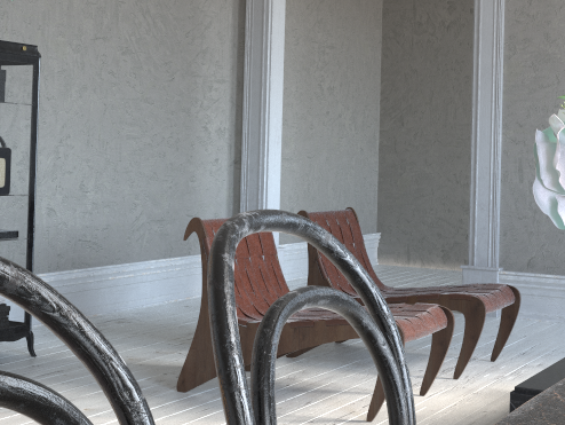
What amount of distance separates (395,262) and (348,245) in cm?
425

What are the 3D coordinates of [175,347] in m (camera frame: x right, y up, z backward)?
(-0.53, -0.67, -5.20)

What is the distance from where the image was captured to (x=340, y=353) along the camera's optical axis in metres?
5.11

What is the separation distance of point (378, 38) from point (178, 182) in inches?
126

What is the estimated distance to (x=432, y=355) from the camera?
419 cm

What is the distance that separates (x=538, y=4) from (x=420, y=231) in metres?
3.38

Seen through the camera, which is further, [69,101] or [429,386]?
[69,101]

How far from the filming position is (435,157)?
9.07 m

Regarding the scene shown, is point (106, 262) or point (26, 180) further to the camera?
point (106, 262)

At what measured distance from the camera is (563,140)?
65cm

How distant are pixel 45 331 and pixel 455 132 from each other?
457 centimetres

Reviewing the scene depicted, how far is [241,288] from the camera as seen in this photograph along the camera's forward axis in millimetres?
4259

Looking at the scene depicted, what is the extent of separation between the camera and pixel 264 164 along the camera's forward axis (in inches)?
284

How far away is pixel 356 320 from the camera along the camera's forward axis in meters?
1.15

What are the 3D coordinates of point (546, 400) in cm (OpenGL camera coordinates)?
(27, -19, -105)

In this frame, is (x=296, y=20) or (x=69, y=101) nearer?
(x=69, y=101)

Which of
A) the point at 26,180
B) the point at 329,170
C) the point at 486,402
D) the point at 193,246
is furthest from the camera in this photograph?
the point at 329,170

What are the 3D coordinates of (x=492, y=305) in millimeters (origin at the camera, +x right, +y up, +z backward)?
(955, -421, -4594)

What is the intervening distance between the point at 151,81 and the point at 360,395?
9.95 feet

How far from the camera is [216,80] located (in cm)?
713

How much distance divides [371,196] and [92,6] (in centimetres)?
395

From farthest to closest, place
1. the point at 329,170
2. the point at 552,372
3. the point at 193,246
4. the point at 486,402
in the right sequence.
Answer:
1. the point at 329,170
2. the point at 193,246
3. the point at 486,402
4. the point at 552,372

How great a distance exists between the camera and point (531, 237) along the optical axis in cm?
624
